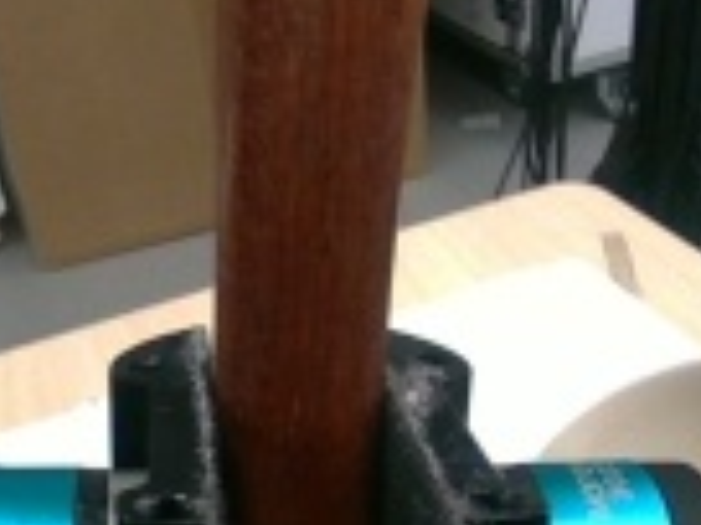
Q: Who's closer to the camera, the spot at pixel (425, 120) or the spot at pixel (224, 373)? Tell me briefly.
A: Closer: the spot at pixel (224, 373)
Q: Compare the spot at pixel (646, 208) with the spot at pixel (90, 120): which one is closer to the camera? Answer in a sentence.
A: The spot at pixel (646, 208) is closest.
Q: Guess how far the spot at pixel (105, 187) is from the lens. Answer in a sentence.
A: The spot at pixel (105, 187) sits about 1.91 meters away.
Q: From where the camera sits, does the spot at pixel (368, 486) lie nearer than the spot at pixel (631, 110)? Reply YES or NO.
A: YES.
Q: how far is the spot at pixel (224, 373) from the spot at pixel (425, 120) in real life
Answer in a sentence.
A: It's about 2.26 meters.
